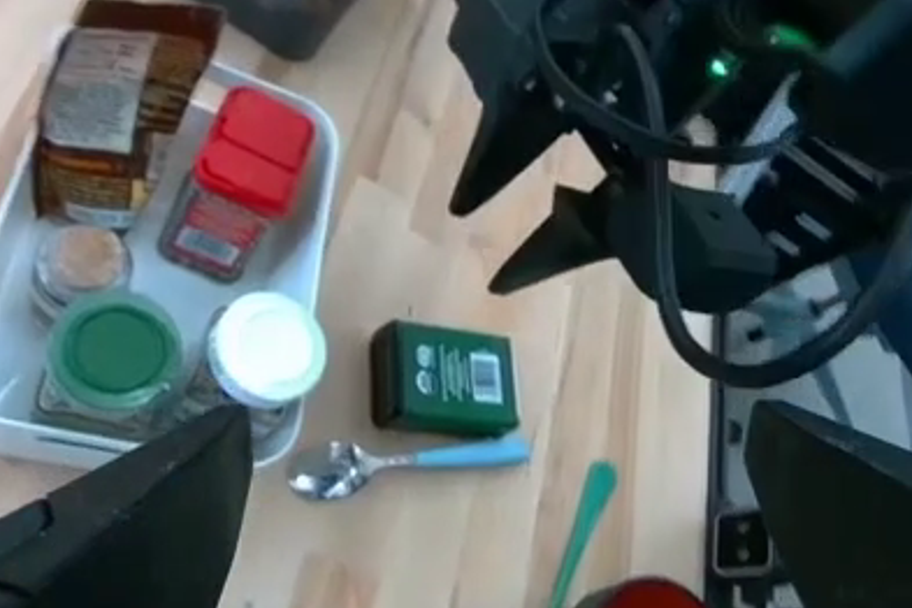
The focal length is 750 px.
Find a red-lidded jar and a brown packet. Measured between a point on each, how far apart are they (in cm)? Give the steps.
Red-lidded jar: pixel (237, 193), depth ≈ 34.1 cm
Brown packet: pixel (135, 52), depth ≈ 33.3 cm
Offset in the image plane ≈ 7.6 cm
Depth offset = 34.1 - 33.3 = 0.8 cm
Distance = sqrt(offset in the image plane^2 + depth offset^2) = sqrt(7.6^2 + 0.8^2) = 7.6 cm
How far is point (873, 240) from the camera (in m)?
0.81
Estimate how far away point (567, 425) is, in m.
0.50
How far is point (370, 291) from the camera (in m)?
0.46
